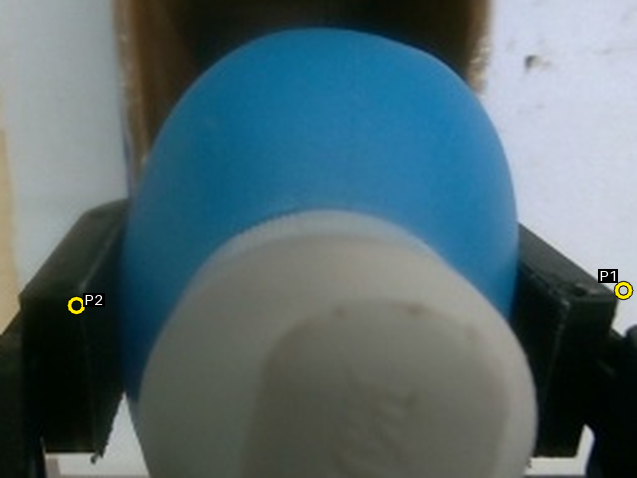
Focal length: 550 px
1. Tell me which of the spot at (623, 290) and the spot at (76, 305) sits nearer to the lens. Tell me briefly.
I'd say the spot at (76, 305).
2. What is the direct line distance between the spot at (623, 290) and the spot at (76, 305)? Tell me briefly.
About 35 cm apart.
